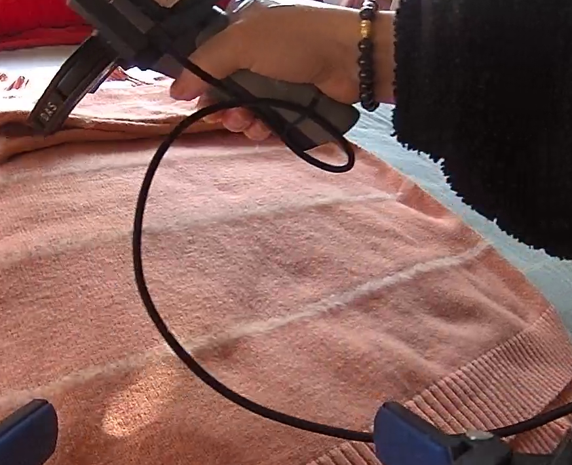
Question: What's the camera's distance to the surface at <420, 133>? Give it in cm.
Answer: Maybe 23.3cm.

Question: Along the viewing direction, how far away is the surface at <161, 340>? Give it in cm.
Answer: Roughly 21.7cm.

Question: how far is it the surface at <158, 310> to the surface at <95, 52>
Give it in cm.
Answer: 14.5cm or so.

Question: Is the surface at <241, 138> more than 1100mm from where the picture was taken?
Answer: Nope

